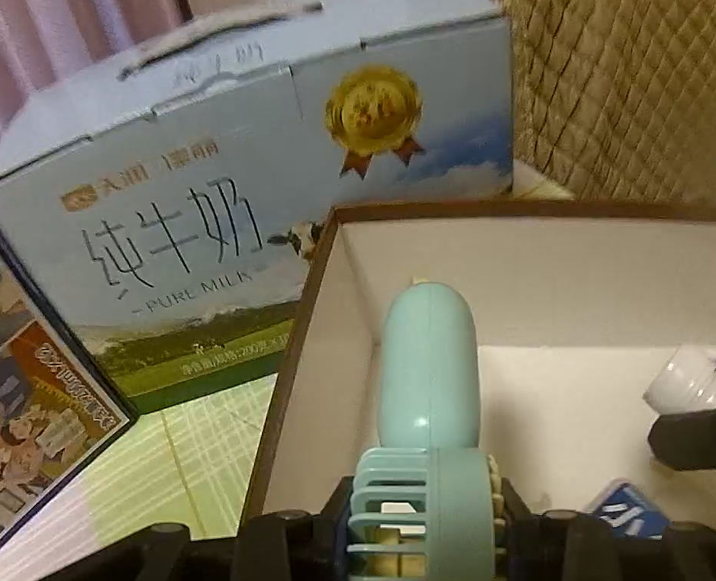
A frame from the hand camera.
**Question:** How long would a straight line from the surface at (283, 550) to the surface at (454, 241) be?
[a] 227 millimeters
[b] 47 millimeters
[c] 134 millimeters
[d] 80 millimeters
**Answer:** a

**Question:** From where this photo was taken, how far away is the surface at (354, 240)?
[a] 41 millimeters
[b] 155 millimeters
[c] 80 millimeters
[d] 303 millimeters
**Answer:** d

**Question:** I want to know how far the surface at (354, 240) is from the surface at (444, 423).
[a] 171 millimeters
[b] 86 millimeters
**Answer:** a

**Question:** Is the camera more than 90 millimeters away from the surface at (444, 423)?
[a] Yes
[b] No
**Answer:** a

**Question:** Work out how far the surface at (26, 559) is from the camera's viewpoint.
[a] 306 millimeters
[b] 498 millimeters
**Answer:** a

